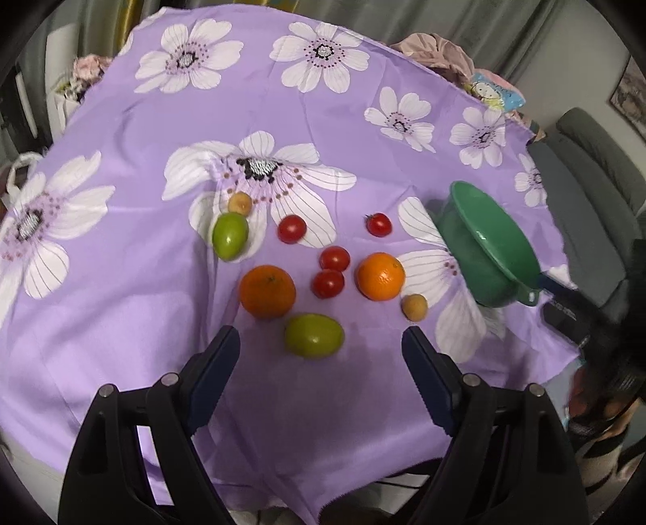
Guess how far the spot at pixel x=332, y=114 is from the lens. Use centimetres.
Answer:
48.3 centimetres.
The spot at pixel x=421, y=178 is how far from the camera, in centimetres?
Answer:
43.3 centimetres.
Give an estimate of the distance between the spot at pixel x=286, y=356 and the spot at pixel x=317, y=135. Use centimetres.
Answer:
37.2 centimetres.
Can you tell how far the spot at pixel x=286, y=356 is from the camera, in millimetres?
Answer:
179 millimetres.
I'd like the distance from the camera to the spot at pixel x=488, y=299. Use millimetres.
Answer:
262 millimetres.
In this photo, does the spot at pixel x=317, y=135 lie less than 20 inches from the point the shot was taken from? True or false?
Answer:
True.
